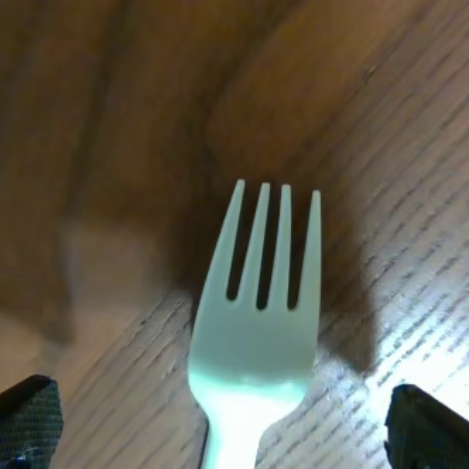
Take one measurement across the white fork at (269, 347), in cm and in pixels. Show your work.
True size: about 2.5 cm
Edge pixels: (192, 338), (314, 353)
Size in the image = sqrt((314 - 192)^2 + (353 - 338)^2) = 123 px
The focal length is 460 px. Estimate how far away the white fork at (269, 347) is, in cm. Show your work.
Distance = focal length * true size / size in the image = 460 * 2.5 / 123 = 9.3 cm
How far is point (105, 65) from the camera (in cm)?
8.9
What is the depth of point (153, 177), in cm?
9.5
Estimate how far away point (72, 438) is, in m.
0.12
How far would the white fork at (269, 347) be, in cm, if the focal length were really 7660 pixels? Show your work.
Distance = focal length * true size / size in the image = 7660 * 2.5 / 123 = 155.7 cm
